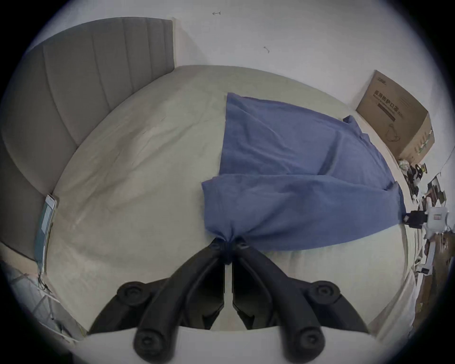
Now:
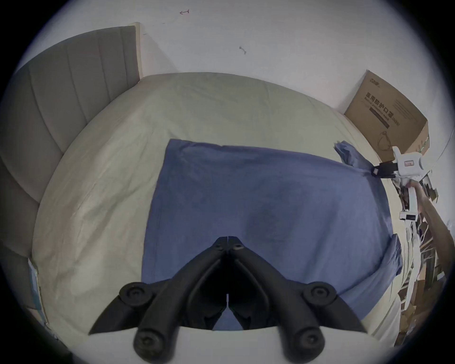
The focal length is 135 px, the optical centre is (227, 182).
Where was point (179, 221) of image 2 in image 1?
[248, 137]
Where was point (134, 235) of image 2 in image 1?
[211, 143]
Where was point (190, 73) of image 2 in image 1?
[221, 65]
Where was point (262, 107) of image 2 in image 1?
[287, 93]
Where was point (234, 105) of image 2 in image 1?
[267, 89]
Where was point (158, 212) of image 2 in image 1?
[231, 132]
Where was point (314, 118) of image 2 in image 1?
[328, 106]
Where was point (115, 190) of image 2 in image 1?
[187, 121]
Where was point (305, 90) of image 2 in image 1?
[320, 87]
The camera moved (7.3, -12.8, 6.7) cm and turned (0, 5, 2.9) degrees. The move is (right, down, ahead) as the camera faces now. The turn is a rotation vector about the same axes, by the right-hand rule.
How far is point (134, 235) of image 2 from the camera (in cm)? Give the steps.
Same point in image 1: (211, 143)
Lens distortion: too large to triangulate
Estimated depth: about 13.8 cm
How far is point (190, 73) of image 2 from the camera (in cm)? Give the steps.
Same point in image 1: (221, 65)
Lens distortion: too large to triangulate
Estimated depth: about 56.0 cm
